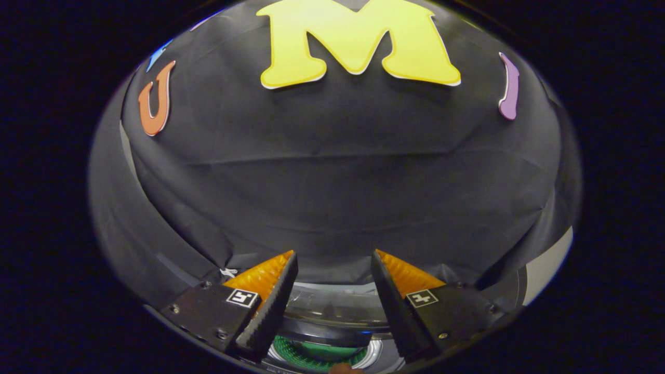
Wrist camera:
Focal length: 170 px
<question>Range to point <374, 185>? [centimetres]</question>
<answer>40.4 centimetres.</answer>
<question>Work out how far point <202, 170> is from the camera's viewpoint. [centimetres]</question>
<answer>38.5 centimetres.</answer>
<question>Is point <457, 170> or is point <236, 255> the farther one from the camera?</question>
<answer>Point <236, 255>.</answer>
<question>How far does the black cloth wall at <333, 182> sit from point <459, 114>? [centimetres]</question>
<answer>35.6 centimetres.</answer>
